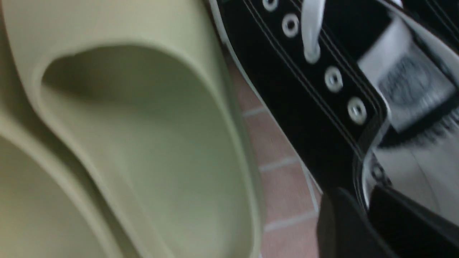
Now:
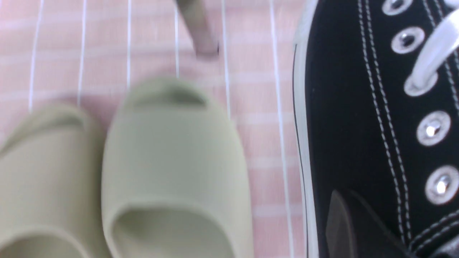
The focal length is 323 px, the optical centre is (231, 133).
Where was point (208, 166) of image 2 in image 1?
[158, 11]
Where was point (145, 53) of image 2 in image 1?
out of view
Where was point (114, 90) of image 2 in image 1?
out of view
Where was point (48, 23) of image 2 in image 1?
out of view
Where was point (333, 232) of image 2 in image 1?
on the gripper
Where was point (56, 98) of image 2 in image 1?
out of view
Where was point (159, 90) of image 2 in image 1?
out of view
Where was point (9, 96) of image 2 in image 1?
out of view
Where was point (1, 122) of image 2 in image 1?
out of view
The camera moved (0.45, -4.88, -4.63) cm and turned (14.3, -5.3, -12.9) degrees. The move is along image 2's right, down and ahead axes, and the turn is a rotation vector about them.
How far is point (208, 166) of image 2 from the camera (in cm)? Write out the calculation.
Same point in image 1: (158, 11)
Lens distortion: small
Without the rotation = (158, 11) rotated by (-14.3, 5.3, 12.9) degrees = (210, 88)
Parallax in y = 88 - 166 = -78 px
Pixels from centre = 88 - 133 = -45 px
Depth = (focal length · move down - pixels from centre · move ahead) / parallax = (323 · (-4.88) - (-45) · (-4.63)) / (-78) = (-1576.24 - 208.35) / (-78) = -1784.59 / (-78) = 22.9 cm
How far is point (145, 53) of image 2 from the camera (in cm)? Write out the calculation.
Same point in image 1: out of view, so can't triangulate
Depth ≈ 31.9 cm
